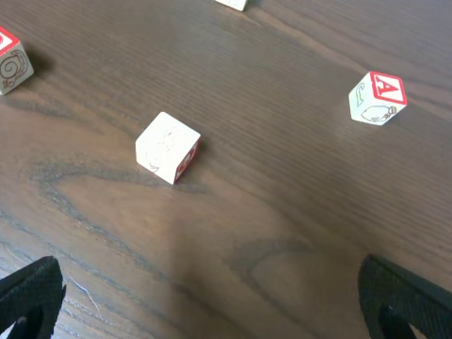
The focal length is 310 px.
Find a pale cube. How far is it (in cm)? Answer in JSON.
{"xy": [376, 98], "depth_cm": 23.9}
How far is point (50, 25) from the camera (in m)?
0.249
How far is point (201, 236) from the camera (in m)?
0.196
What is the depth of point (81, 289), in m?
0.172
